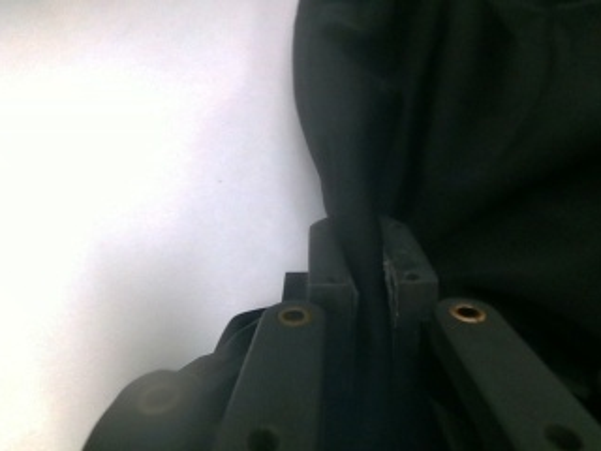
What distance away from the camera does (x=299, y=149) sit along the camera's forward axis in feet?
0.446

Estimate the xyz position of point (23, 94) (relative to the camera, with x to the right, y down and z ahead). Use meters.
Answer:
(-0.108, -0.051, 0.164)

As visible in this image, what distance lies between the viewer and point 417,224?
10.8 centimetres

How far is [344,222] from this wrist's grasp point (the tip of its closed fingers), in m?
0.020

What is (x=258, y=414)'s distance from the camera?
5.1 cm

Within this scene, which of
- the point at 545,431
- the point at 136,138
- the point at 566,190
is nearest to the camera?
the point at 545,431

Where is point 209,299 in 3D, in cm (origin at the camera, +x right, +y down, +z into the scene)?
(-2.6, 2.2, 12.0)

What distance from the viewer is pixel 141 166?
143 millimetres

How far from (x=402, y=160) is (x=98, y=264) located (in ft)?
0.321

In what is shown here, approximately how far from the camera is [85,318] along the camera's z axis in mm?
123

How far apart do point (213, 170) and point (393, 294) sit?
83 mm

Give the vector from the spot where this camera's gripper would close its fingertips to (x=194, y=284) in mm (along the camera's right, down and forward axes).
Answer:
(-45, 11, 11)

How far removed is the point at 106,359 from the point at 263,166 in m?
0.074

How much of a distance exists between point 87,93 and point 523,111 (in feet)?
0.516

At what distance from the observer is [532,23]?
0.500 ft

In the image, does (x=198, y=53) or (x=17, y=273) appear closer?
(x=17, y=273)

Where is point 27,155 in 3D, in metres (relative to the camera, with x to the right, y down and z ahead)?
(-0.098, -0.026, 0.151)

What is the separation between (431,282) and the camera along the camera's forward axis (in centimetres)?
7.3

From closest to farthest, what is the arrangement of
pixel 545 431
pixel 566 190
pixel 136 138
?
pixel 545 431
pixel 566 190
pixel 136 138

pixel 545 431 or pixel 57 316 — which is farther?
pixel 57 316

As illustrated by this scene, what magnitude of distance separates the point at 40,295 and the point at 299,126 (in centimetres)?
9.7

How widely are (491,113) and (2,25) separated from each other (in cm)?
20.5

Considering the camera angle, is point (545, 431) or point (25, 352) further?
point (25, 352)

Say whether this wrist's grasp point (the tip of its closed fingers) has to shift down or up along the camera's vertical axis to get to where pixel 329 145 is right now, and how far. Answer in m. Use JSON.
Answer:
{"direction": "up", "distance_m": 0.028}

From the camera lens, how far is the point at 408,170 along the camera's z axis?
116 millimetres

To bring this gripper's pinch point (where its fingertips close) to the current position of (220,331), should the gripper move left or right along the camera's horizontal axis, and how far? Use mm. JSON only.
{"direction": "left", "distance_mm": 36}

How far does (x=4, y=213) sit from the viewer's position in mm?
142
